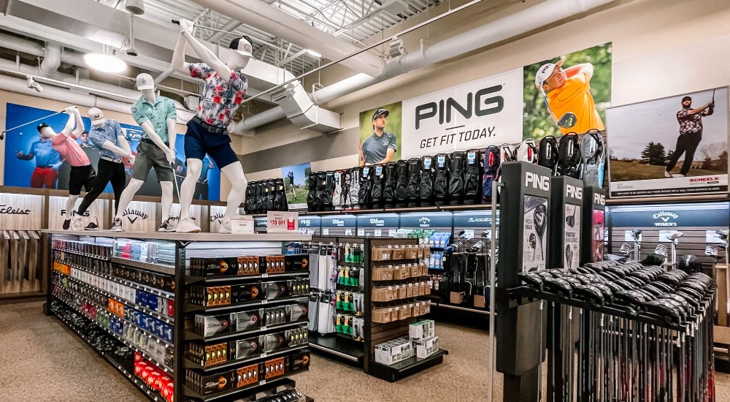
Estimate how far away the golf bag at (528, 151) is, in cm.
537.5
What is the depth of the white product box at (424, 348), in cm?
391.2
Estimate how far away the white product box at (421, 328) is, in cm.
402.3
